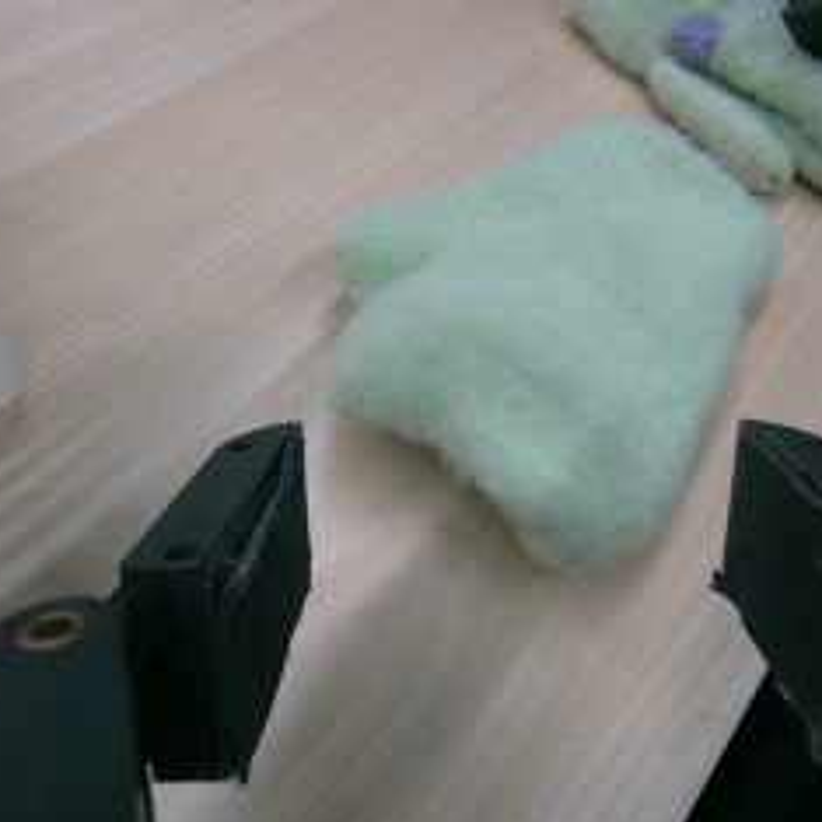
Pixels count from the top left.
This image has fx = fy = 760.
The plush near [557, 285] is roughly 79 mm across.
